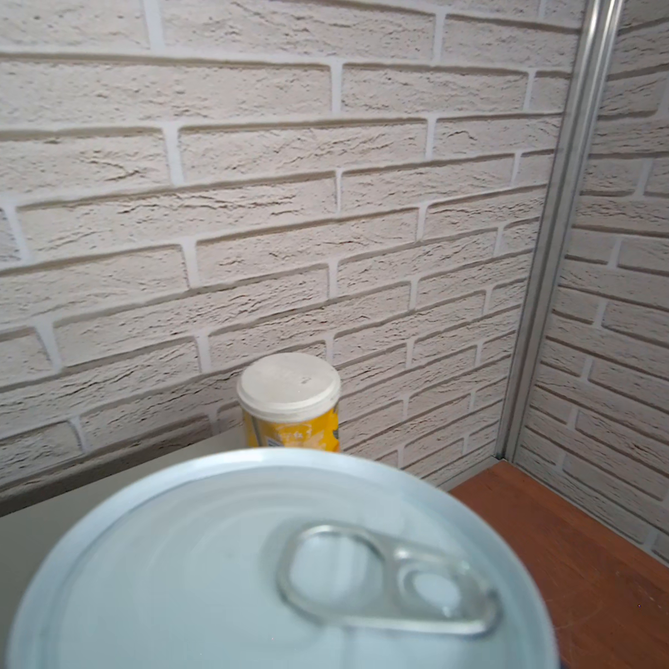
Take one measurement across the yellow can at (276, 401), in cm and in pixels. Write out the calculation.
Physical span ≈ 5.9 cm
Edges: (239, 401), (336, 402)
Span in the image = √((336 - 239)² + (402 - 401)²) = 97 px
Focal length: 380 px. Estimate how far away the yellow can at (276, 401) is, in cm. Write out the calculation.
Depth = focal length × physical span / span in the image = 380 × 5.9 / 97 = 23.1 cm
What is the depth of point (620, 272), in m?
0.563
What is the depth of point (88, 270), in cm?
33.7
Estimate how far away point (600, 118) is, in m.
0.540
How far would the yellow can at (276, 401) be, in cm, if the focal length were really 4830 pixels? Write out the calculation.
Depth = focal length × physical span / span in the image = 4830 × 5.9 / 97 = 293.8 cm
